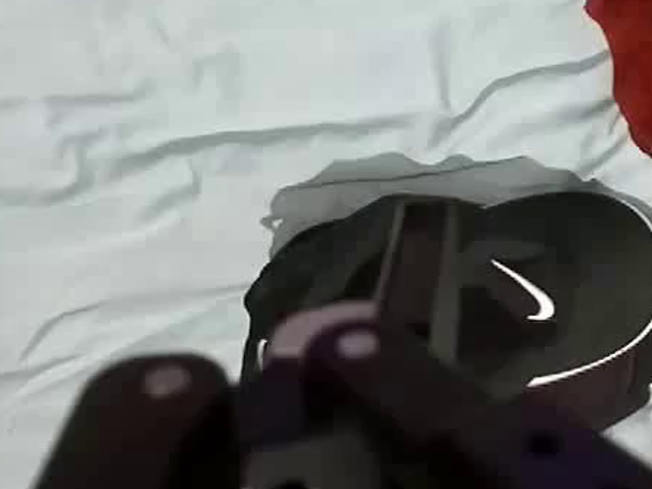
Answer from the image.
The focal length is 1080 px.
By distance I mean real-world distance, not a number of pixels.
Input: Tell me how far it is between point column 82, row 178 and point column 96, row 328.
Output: 165mm.
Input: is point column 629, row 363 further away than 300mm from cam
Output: Yes.
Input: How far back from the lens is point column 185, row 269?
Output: 893mm.
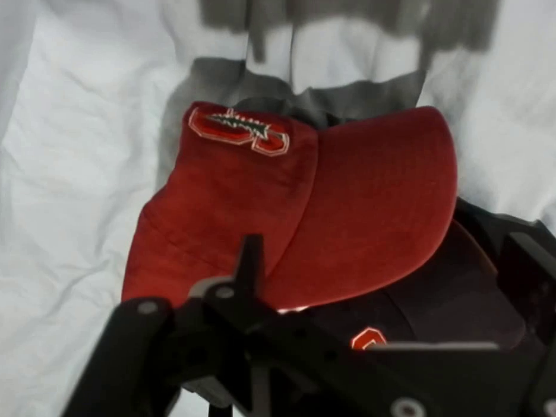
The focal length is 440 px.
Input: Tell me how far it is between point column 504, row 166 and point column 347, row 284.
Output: 162mm.
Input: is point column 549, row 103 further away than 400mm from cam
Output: No.
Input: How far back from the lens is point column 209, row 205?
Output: 221mm.
